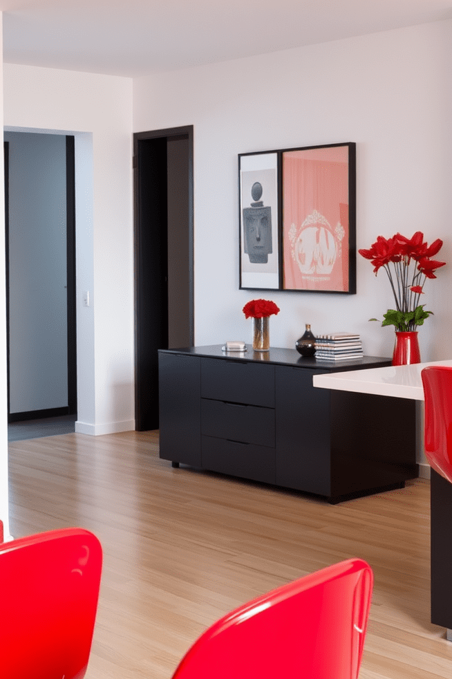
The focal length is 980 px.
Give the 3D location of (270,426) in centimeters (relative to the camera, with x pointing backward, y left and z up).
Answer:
(-565, -26, -50)

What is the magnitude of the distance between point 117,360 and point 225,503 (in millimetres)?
2416

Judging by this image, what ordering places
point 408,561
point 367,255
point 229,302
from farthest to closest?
point 229,302, point 367,255, point 408,561

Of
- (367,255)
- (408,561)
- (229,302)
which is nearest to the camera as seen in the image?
(408,561)

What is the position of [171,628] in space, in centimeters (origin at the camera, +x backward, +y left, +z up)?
(-357, 19, -104)

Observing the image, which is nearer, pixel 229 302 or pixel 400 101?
pixel 400 101

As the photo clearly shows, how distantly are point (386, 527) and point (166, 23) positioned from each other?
9.76 ft

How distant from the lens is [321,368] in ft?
17.6

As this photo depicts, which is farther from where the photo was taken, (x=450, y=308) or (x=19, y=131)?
(x=19, y=131)

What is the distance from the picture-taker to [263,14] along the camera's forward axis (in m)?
5.23

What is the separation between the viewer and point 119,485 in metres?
5.88

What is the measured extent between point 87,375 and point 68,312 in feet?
4.39

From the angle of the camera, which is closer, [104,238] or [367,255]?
[367,255]

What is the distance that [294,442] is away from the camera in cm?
551

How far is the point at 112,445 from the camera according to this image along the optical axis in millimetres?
7118

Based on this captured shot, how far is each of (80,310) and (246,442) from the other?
7.54 feet

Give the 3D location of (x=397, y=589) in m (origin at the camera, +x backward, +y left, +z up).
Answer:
(-3.91, -0.68, -0.99)

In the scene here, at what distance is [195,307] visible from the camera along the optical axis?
7.19m

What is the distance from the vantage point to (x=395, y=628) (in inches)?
139

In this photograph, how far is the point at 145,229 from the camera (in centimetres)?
757

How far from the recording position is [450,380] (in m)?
2.53

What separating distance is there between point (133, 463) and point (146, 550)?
1.96 metres

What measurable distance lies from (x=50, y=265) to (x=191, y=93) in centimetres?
231
